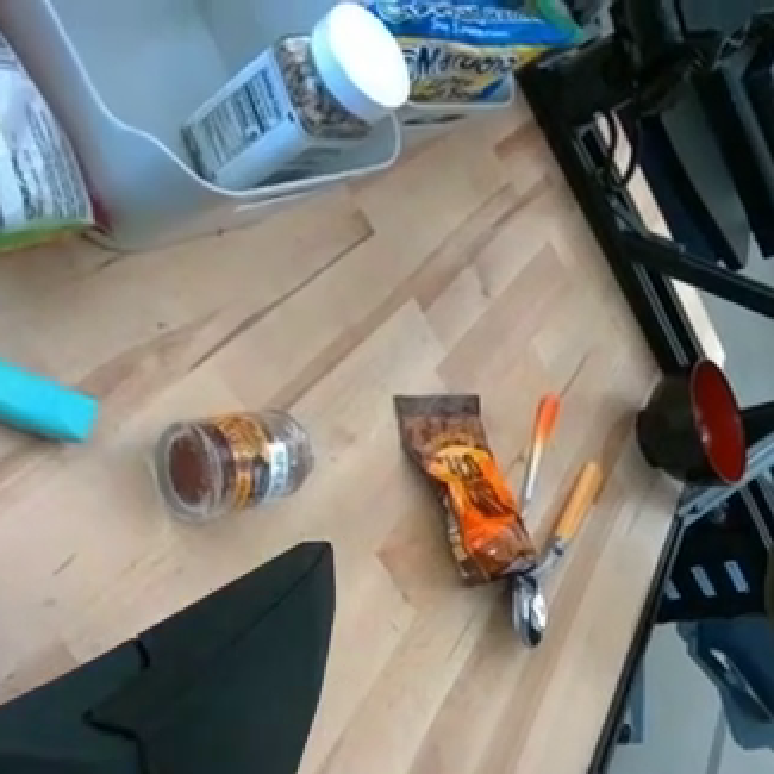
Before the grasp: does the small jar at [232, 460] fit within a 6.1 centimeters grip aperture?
Yes
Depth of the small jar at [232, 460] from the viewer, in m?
0.304
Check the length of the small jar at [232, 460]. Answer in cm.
6.3
